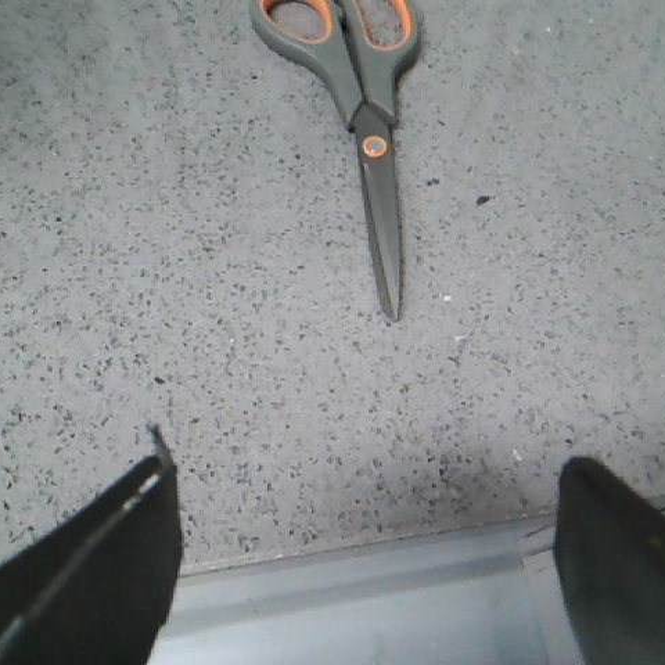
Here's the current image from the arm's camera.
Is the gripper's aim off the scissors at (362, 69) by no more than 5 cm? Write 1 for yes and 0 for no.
0

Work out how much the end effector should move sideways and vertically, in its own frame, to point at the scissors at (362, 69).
0.004 m to the left; 0.068 m up

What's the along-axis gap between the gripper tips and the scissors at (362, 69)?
0.236 m

